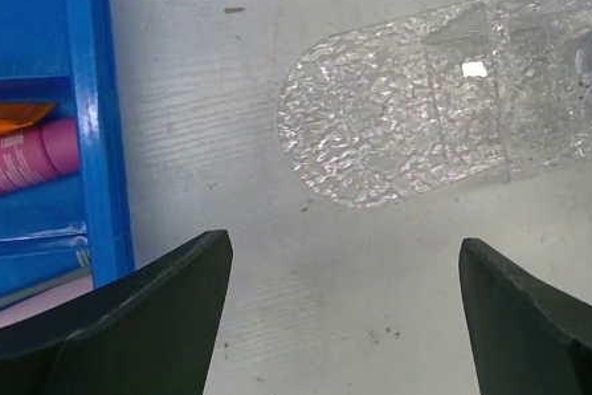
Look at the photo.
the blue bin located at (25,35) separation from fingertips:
9.8 inches
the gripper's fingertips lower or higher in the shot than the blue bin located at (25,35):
lower
